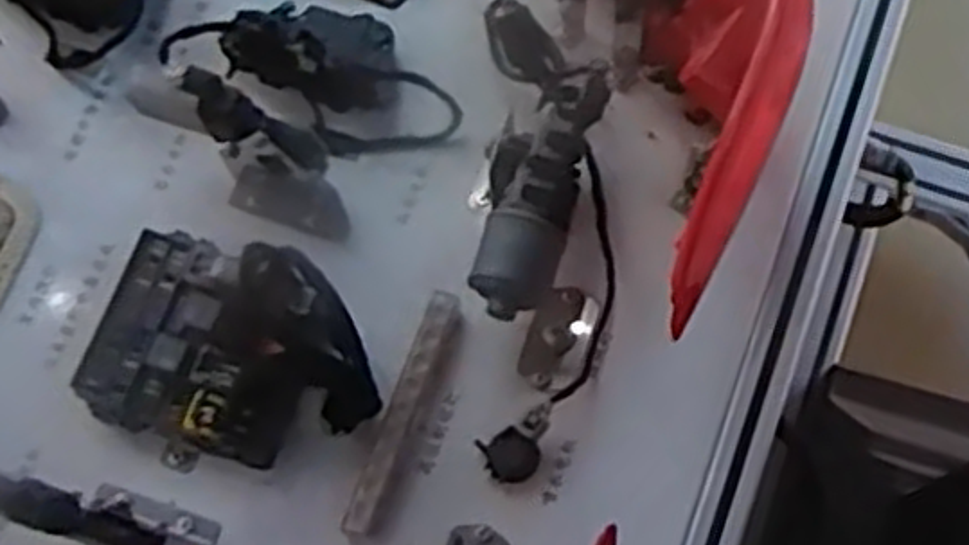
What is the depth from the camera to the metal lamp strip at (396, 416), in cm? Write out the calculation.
Edge pixels: (455, 294), (353, 540)
Physical size across the view ≈ 19.8 cm
Apparent size = sqrt((455 - 353)^2 + (540 - 294)^2) = 266 px
Focal length ≈ 1120 px
Depth = focal length * physical size / apparent size = 1120 * 19.8 / 266 = 83.4 cm
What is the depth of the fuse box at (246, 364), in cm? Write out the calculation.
Edge pixels: (72, 380), (376, 382)
Physical size across the view ≈ 22.2 cm
Apparent size = sqrt((376 - 72)^2 + (382 - 380)^2) = 304 px
Depth = focal length * physical size / apparent size = 1120 * 22.2 / 304 = 81.8 cm
